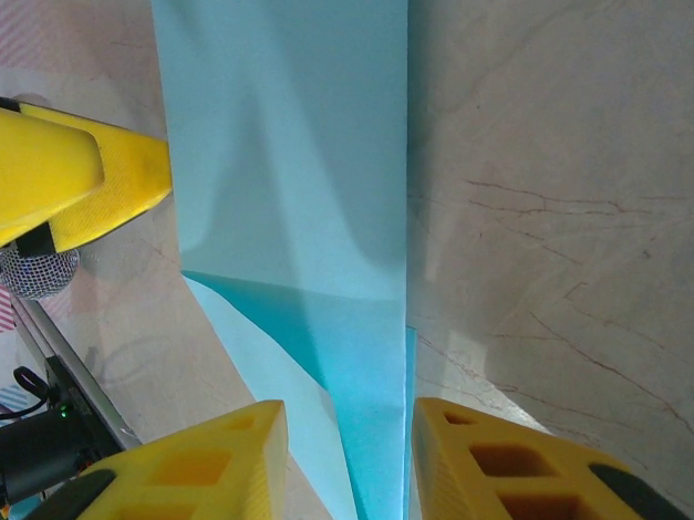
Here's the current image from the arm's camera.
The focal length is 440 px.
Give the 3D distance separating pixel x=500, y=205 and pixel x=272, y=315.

About 7.7 cm.

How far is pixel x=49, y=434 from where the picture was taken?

About 35.0 cm.

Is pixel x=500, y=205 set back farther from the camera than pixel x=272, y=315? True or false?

False.

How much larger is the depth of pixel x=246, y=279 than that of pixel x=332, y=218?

About 2.8 cm.

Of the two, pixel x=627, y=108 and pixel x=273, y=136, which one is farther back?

Pixel x=273, y=136.

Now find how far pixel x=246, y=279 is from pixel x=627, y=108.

About 11.0 cm.

